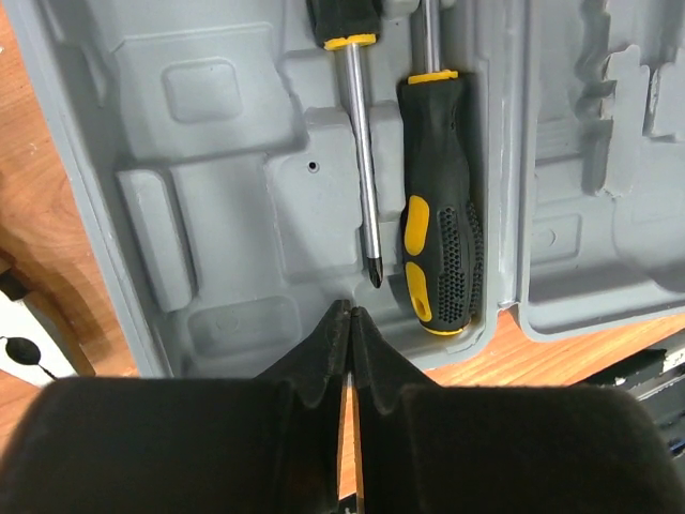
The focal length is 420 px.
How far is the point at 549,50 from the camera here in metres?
0.136

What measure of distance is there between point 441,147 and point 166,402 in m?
0.109

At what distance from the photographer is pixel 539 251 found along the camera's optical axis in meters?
0.162

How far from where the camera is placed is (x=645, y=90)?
13.5 centimetres

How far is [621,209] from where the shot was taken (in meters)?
0.162

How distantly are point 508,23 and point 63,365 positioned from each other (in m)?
0.167

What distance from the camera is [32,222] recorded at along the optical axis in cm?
13.0

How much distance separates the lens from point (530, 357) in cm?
18.8

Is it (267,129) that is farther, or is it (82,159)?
(267,129)

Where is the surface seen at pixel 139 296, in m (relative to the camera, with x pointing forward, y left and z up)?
(0.121, 0.061, -0.010)

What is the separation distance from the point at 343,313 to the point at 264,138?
0.059 meters

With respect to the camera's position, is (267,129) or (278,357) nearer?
(267,129)

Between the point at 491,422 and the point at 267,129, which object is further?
the point at 267,129

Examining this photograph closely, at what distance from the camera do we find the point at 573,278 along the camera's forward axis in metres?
0.162

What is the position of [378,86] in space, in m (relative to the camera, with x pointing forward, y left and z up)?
(0.122, -0.009, 0.051)

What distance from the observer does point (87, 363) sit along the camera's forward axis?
0.139 m

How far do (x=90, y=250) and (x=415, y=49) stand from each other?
4.74 inches

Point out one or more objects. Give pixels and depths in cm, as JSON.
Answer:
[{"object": "open grey case", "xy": [214, 214], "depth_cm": 13.0}]
